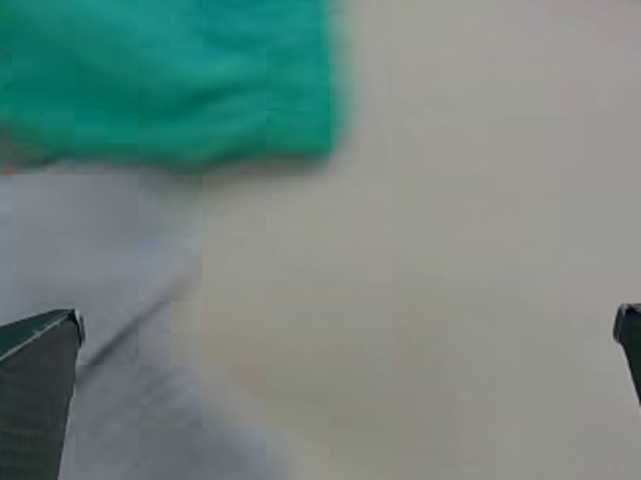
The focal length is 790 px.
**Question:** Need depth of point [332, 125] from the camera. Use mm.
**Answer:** Looks like 234mm.

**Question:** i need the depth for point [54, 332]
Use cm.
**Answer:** Close to 9cm.

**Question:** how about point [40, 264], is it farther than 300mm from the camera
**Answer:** Nope

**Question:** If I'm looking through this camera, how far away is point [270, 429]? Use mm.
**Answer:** Point [270, 429] sits about 174mm away.

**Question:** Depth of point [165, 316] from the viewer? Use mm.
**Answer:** Its depth is about 197mm.

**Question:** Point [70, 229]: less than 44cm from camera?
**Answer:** Yep

